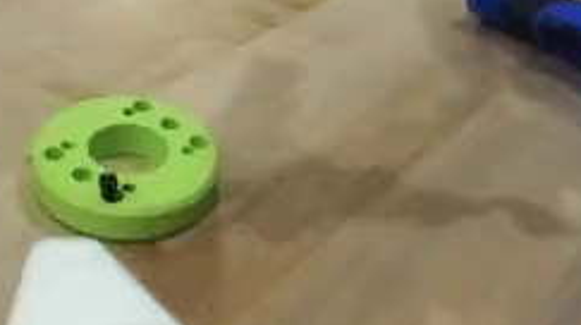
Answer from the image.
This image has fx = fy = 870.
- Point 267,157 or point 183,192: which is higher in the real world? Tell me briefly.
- Point 183,192 is higher.
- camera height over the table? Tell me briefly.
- It's 282 millimeters up.
